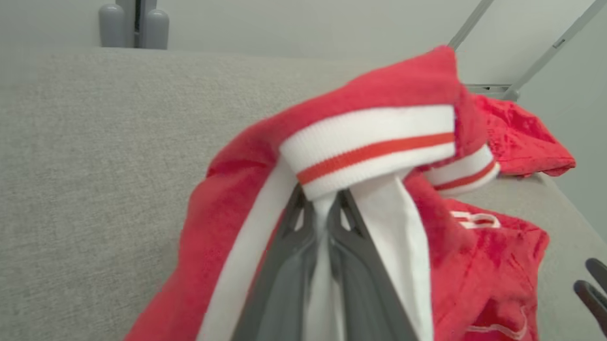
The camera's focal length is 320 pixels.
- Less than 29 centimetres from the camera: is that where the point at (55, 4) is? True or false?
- False.
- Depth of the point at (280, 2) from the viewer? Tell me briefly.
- The point at (280, 2) sits about 63.9 centimetres away.
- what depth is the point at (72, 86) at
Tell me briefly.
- I'd say 24.8 centimetres.
